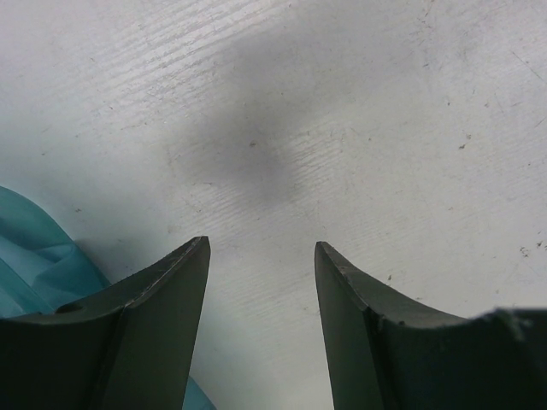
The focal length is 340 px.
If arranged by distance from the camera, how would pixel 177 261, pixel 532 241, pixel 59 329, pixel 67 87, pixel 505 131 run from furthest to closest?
pixel 532 241
pixel 505 131
pixel 67 87
pixel 177 261
pixel 59 329

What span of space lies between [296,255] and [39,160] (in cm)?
16.0

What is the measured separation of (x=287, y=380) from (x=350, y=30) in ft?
0.82

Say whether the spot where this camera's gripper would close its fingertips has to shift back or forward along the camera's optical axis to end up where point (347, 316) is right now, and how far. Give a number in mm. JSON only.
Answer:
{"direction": "back", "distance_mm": 65}

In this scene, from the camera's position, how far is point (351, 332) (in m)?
0.08

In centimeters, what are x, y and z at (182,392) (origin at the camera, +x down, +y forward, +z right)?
(6.2, 11.3, -3.0)

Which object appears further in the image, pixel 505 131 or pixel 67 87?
pixel 505 131

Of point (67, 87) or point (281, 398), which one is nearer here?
point (67, 87)

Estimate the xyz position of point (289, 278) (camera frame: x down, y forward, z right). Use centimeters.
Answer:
(4.7, 22.9, 1.2)

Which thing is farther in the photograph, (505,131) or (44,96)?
(505,131)

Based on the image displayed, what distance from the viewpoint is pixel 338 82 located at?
18.0cm

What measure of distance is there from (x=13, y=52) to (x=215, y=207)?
12.6cm

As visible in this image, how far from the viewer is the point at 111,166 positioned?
18.9cm

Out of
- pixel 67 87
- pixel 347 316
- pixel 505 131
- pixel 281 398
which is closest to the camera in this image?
pixel 347 316

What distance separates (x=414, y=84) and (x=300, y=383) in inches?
9.20

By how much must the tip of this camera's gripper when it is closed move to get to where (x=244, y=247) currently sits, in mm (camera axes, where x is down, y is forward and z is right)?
(8, 67, -12)

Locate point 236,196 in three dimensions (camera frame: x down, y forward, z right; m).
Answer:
(-0.008, 0.202, -0.021)

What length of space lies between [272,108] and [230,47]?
3.7 centimetres

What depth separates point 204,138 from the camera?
0.612ft

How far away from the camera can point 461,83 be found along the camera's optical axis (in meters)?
0.18

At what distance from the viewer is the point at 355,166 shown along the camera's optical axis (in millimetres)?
200

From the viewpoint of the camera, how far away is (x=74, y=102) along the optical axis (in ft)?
0.57

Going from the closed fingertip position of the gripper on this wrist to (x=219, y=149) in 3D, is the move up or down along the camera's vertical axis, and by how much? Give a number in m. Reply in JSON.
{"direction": "up", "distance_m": 0.050}

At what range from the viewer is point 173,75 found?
0.17m

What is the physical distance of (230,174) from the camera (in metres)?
0.20

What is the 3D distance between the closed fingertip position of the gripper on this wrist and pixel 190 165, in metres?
0.07

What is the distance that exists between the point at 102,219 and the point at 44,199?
0.03 meters
